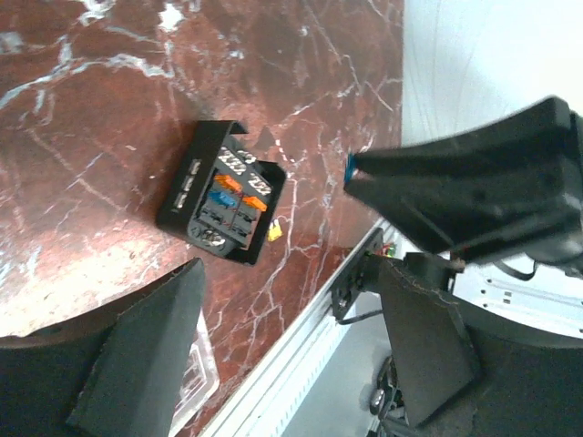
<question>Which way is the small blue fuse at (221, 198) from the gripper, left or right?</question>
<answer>Left.</answer>
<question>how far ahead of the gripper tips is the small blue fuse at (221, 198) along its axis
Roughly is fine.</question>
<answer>9 centimeters.</answer>
